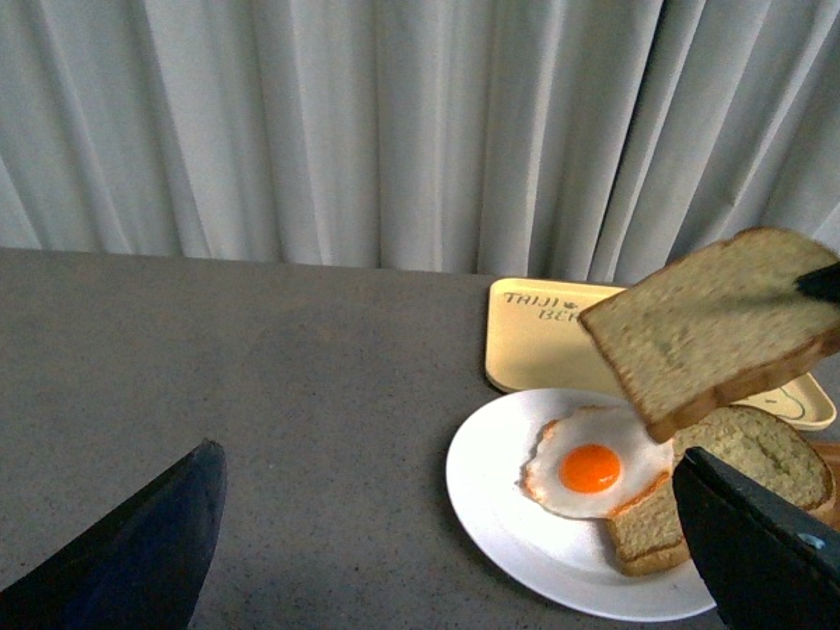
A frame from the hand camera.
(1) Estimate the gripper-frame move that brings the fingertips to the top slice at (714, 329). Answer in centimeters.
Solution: Move 18.7 centimeters right, 9.3 centimeters down and 22.1 centimeters forward.
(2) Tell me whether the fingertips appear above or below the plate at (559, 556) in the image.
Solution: The fingertips appear above the plate at (559, 556) in the image.
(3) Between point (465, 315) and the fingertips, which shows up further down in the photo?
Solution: In the photo, the fingertips appear further down.
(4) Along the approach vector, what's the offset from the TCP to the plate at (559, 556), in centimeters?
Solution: 16.4 centimeters.
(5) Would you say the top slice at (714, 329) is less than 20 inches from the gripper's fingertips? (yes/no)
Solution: Yes.
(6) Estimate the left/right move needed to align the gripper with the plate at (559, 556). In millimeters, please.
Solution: 96 millimeters right, roughly.
